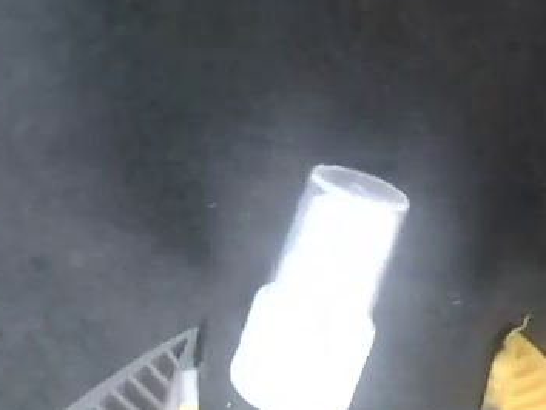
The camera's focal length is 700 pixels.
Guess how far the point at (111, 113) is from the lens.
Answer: 112 mm
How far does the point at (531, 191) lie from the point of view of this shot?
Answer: 124 mm
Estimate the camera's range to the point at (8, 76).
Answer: 109 mm
